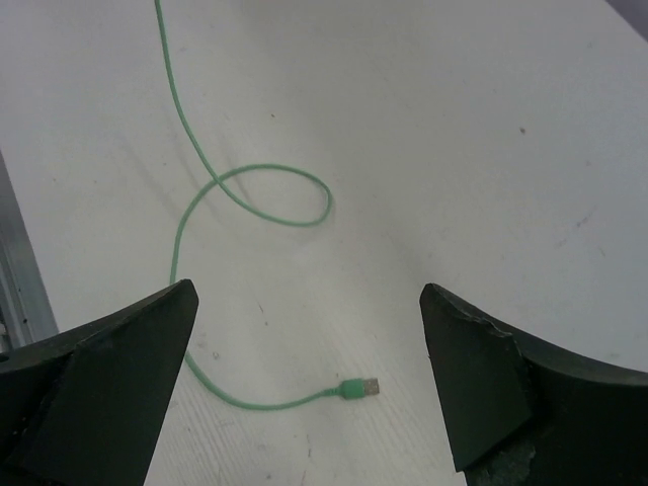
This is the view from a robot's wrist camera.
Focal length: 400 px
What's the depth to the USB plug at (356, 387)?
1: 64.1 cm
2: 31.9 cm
2: 31.9 cm
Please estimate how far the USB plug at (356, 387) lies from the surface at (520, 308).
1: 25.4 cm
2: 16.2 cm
2: 16.2 cm
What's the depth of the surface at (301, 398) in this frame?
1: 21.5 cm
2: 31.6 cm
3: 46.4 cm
2: 31.6 cm
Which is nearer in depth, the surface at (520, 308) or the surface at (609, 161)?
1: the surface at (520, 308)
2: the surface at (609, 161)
1: the surface at (520, 308)
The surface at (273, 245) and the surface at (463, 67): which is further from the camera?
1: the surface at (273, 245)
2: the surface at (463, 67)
2: the surface at (463, 67)
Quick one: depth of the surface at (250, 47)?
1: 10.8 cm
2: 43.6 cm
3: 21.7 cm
2: 43.6 cm
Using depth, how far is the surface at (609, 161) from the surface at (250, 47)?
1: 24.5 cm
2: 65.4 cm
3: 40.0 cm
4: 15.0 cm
3: 40.0 cm
